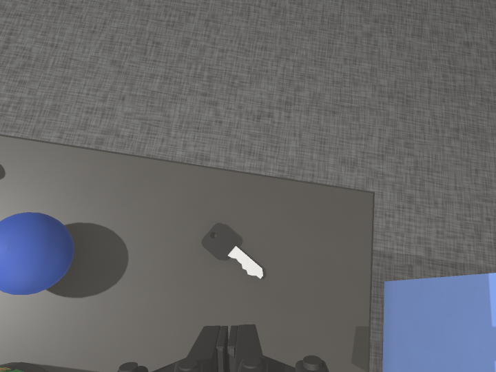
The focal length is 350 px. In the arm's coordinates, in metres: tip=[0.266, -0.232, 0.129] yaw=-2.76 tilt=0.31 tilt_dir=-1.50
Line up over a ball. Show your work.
Ball: pixel (33, 253)
Going straight down, the gripper lands at: (227, 329)
Error right in the picture ≈ -0.093 m
Error up in the picture ≈ 0.043 m
Picture right, in the arm's axes = (cos(yaw), sin(yaw)) = (cos(-2.76), sin(-2.76)) = (-0.928, -0.372)
Picture up, in the arm's axes = (-sin(yaw), cos(yaw)) = (0.372, -0.928)
Move = error right × picture right + error up × picture up = -0.093 × (-0.928, -0.372) + 0.043 × (0.372, -0.928) = (0.102, -0.005) m
New position = tip + move = (0.266, -0.232) + (0.102, -0.005) = (0.368, -0.237) m
Distance to move = √(0.102² + (-0.005)²) = 0.102 m
Already lined up (within 0.02 m)? 0.102 ≥ 0.02, so no
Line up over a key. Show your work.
Key: pixel (229, 249)
Going straight down, the gripper lands at: (227, 329)
Error right in the picture ≈ 0.002 m
Error up in the picture ≈ 0.045 m
Picture right, in the arm's axes = (cos(yaw), sin(yaw)) = (cos(-2.76), sin(-2.76)) = (-0.928, -0.372)
Picture up, in the arm's axes = (-sin(yaw), cos(yaw)) = (0.372, -0.928)
Move = error right × picture right + error up × picture up = 0.002 × (-0.928, -0.372) + 0.045 × (0.372, -0.928) = (0.015, -0.043) m
New position = tip + move = (0.266, -0.232) + (0.015, -0.043) = (0.281, -0.275) m
Distance to move = √(0.015² + (-0.043)²) = 0.046 m
Already lined up (within 0.02 m)? 0.046 ≥ 0.02, so no
